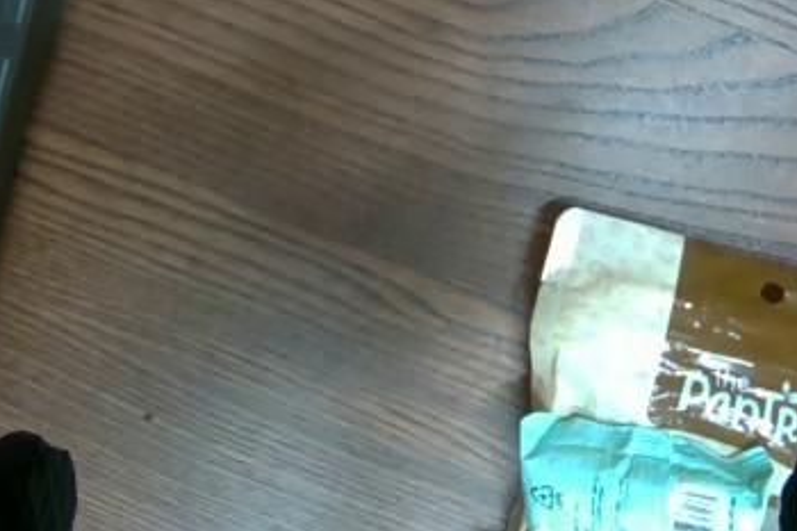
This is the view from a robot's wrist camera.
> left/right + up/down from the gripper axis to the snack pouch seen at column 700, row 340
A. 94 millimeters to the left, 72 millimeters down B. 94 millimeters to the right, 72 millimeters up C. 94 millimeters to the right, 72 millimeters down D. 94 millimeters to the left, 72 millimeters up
C. 94 millimeters to the right, 72 millimeters down
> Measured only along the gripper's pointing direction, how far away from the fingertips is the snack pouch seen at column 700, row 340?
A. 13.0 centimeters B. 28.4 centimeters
A. 13.0 centimeters
